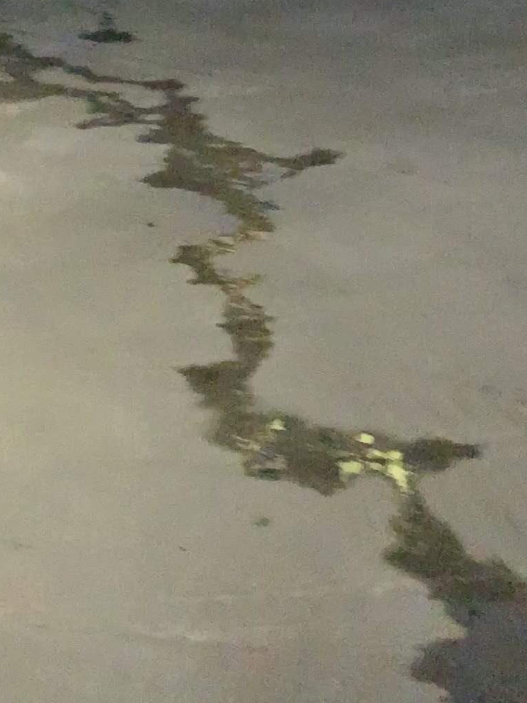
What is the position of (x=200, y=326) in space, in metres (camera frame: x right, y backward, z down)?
(-0.19, -3.46, -0.08)

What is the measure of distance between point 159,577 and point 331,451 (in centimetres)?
62

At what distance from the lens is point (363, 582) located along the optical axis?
2.32 m

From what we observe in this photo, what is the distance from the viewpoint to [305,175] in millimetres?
4921

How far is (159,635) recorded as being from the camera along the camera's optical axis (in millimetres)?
2180

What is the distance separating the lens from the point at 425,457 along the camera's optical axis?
275 centimetres

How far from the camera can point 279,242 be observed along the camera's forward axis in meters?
4.10

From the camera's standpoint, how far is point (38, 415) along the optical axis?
296 centimetres

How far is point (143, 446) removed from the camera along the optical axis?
282cm

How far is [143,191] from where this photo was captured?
471 cm

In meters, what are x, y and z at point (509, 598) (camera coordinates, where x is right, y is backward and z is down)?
(0.49, -2.26, 0.49)

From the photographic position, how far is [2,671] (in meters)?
2.09

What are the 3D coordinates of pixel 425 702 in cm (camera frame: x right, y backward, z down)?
(28, -202, 61)
